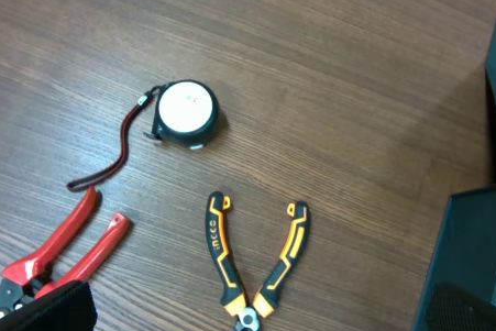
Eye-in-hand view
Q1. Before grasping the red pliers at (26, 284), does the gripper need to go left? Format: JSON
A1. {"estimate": true}

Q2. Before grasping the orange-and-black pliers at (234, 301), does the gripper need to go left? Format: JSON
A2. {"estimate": true}

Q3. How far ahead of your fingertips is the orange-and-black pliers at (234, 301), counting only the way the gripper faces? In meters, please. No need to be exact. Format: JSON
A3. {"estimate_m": 0.14}

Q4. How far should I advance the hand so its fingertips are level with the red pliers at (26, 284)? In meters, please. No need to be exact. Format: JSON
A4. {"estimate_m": 0.14}

